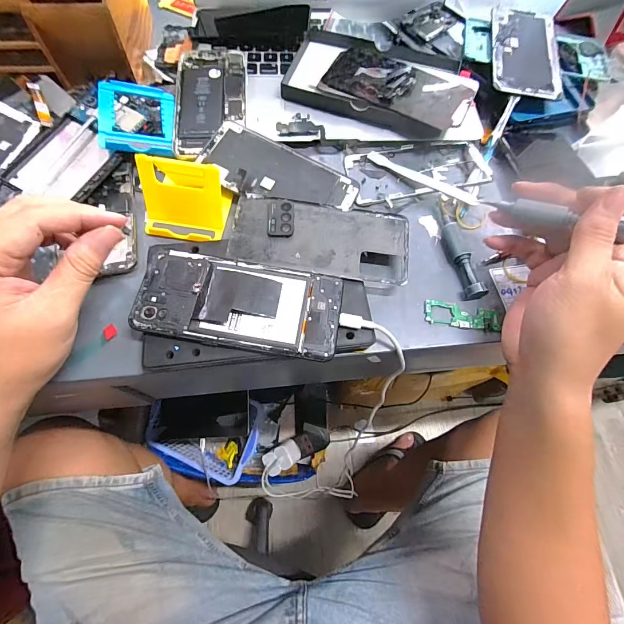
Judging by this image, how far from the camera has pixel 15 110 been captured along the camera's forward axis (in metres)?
0.33

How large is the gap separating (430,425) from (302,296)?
86.5 centimetres

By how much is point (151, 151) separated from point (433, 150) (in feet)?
0.97

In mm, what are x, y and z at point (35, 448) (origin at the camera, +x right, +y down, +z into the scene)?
(-334, 164, 409)

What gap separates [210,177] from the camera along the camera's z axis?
0.942 feet

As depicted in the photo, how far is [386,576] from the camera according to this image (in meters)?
0.43

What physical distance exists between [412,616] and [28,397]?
0.45 meters

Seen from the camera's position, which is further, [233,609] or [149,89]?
[233,609]

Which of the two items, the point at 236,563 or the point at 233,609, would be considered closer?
the point at 233,609

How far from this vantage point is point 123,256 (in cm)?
30.4

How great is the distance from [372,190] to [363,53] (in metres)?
0.17

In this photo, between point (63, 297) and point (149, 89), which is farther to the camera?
point (149, 89)

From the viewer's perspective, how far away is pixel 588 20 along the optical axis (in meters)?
0.45

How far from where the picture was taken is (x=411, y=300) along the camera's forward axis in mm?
308

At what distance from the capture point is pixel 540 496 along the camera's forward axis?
0.897ft

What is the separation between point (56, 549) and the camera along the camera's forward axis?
374 millimetres

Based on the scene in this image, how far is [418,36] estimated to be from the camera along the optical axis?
413mm

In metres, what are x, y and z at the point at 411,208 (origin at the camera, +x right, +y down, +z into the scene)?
(0.098, -0.104, 0.343)

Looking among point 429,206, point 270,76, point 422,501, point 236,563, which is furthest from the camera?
point 422,501

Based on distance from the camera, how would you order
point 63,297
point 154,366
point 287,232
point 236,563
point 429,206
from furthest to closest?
point 236,563
point 429,206
point 287,232
point 154,366
point 63,297

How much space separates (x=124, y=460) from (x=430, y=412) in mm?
805

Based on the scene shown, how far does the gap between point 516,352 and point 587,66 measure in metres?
0.39

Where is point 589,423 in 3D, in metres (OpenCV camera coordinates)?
(0.198, 0.080, 0.256)
